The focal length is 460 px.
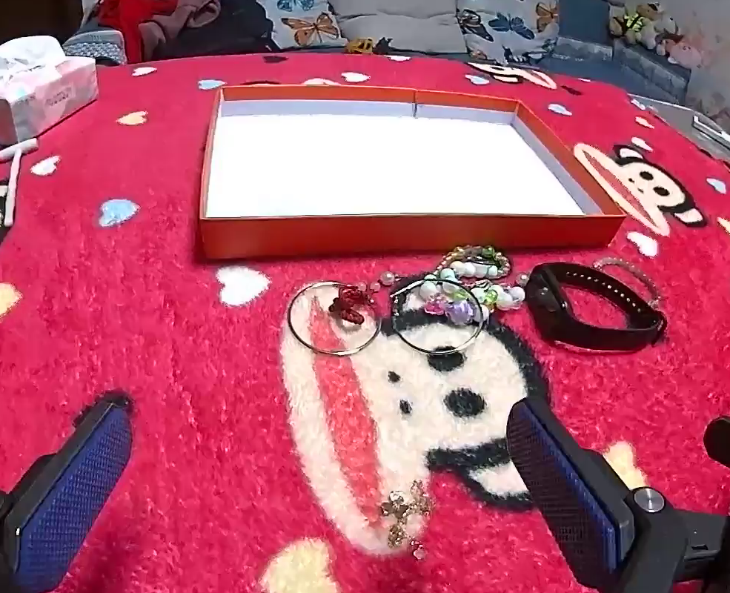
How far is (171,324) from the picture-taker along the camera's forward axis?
0.225m

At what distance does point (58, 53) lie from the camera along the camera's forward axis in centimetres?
36.3

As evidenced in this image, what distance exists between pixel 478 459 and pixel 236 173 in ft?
0.829

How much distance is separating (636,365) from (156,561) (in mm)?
271

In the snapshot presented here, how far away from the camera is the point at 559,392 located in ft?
0.733

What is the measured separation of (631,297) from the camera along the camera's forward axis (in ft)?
0.886

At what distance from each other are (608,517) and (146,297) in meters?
0.238

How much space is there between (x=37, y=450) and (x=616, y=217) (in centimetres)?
38.7

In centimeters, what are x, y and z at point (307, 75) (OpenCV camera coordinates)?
(-6.1, -25.1, 47.5)

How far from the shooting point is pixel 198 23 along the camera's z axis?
4.177 ft

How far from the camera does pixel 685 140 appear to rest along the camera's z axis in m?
0.516

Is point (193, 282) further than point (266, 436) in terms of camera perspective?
Yes

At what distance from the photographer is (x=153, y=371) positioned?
20.4 cm

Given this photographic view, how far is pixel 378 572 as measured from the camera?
0.157 m

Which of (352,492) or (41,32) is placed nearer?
(352,492)

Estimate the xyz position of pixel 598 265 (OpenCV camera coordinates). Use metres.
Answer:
(0.173, -0.020, 0.305)

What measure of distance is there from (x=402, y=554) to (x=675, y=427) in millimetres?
174

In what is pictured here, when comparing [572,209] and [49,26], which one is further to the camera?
[49,26]

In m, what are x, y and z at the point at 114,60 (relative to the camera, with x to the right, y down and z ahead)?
(-0.702, -0.672, 1.028)

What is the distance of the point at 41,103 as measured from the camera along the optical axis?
0.331 m

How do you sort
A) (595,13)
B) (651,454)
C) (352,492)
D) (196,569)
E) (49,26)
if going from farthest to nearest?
(595,13) > (49,26) > (651,454) > (352,492) > (196,569)

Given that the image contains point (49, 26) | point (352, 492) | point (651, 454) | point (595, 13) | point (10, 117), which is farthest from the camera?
point (595, 13)

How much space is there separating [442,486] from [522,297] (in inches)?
4.90
